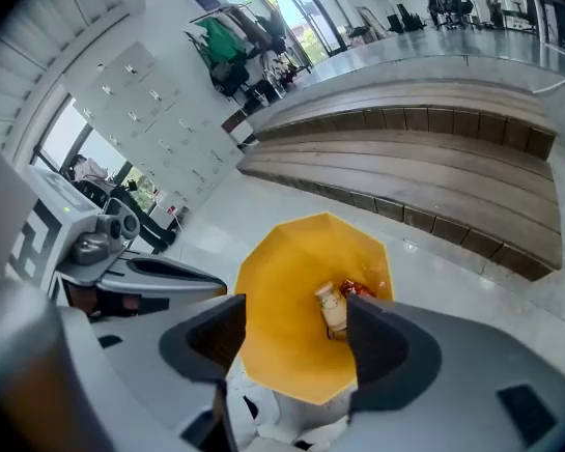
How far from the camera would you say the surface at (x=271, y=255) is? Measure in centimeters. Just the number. 28.2
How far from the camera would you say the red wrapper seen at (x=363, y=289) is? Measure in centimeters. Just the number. 34.9
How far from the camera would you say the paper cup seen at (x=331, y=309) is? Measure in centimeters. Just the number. 31.7
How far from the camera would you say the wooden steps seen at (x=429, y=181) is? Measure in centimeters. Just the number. 30.2
